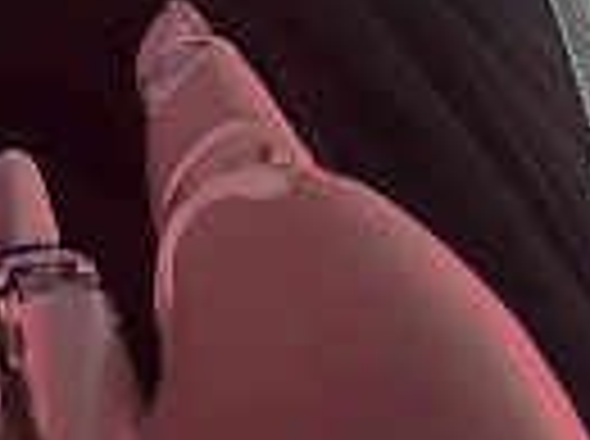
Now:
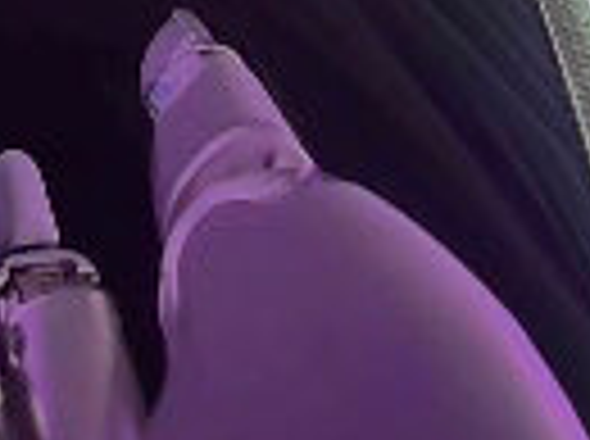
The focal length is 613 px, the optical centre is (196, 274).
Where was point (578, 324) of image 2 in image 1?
[588, 324]
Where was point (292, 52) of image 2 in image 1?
[305, 47]
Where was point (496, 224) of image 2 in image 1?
[508, 223]
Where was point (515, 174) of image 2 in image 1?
[526, 173]
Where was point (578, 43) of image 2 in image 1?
out of view
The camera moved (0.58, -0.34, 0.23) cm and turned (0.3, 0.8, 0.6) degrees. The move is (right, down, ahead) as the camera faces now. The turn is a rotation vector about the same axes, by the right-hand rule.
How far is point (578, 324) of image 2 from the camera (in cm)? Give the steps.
In image 1: (588, 324)
Lens distortion: too large to triangulate
Depth by eye ≈ 126.9 cm
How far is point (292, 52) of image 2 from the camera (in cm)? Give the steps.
In image 1: (305, 47)
Lens distortion: too large to triangulate
Depth by eye ≈ 104.7 cm
